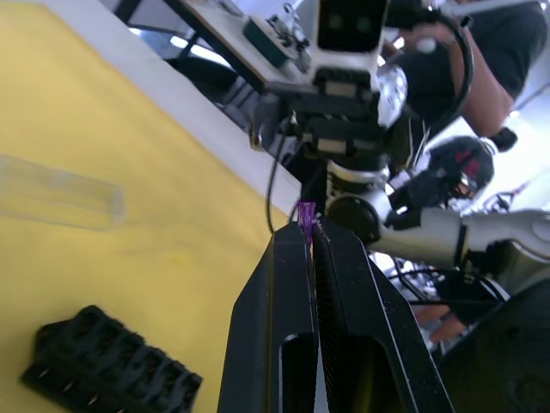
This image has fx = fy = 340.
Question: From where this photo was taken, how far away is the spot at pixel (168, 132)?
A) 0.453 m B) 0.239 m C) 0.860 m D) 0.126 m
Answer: A

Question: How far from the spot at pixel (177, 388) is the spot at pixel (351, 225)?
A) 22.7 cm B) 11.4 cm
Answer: A

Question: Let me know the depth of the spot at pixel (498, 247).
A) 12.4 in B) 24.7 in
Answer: A

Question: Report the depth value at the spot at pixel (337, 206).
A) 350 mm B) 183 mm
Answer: A

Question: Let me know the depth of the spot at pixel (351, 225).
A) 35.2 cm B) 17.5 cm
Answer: A

